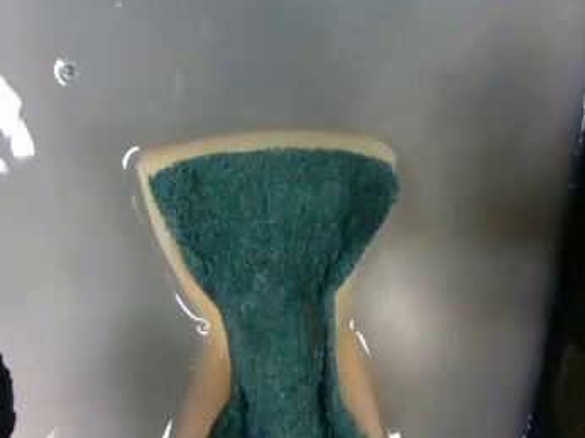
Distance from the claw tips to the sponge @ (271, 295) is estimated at 15 millimeters.
